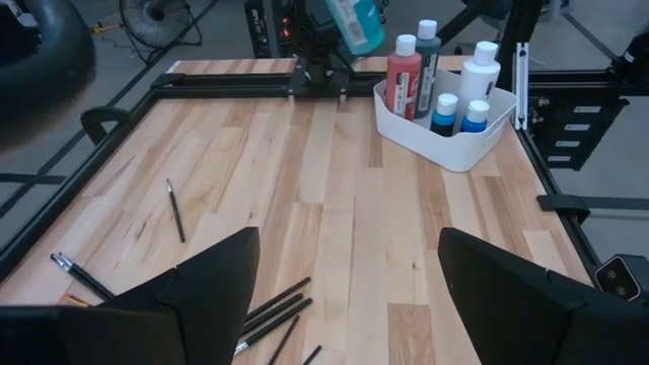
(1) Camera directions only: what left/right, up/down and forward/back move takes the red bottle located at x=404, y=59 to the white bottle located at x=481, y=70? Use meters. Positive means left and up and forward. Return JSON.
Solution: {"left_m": -0.096, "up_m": -0.030, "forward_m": -0.039}
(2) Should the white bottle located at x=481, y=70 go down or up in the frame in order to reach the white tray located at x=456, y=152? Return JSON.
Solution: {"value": "down"}
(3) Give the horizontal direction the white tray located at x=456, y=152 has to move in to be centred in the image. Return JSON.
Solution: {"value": "left"}
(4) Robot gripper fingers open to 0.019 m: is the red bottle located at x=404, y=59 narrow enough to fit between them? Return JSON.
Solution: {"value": false}
